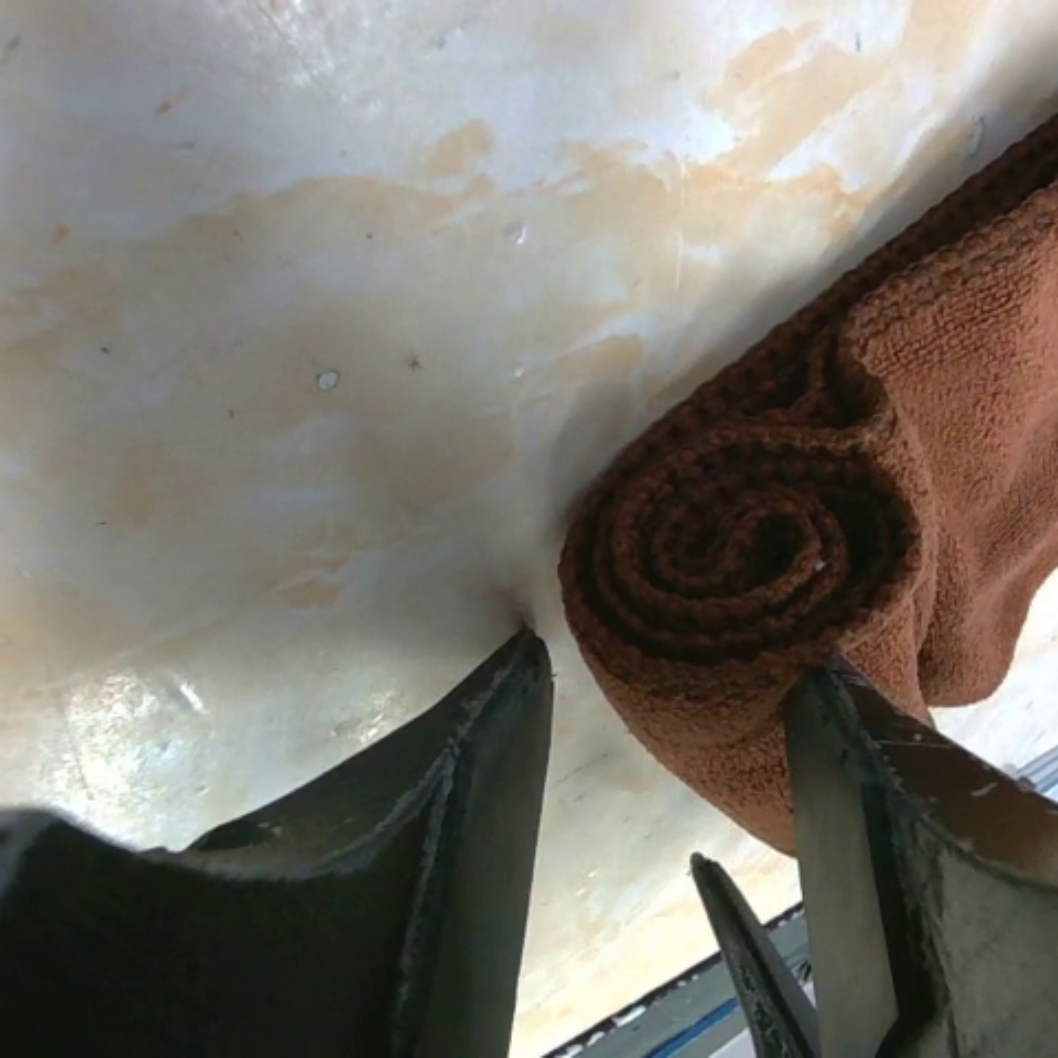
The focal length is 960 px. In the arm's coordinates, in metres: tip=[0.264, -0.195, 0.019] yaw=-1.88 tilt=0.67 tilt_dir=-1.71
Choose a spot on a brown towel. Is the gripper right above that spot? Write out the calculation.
Brown towel: at (849, 505)
Where the gripper would land: (661, 652)
Error right in the picture ≈ 0.029 m
Error up in the picture ≈ 0.022 m
Picture right, in the arm's axes = (cos(yaw), sin(yaw)) = (cos(-1.88), sin(-1.88)) = (-0.304, -0.953)
Picture up, in the arm's axes = (-sin(yaw), cos(yaw)) = (0.953, -0.304)
Move = error right · picture right + error up · picture up = 0.029 · (-0.304, -0.953) + 0.022 · (0.953, -0.304) = (0.012, -0.034) m
New position = tip + move = (0.264, -0.195) + (0.012, -0.034) = (0.276, -0.229) m
Length of the move = √(0.012² + (-0.034)²) = 0.036 m
Lined up (within 0.02 m)? 0.036 ≥ 0.02, so no
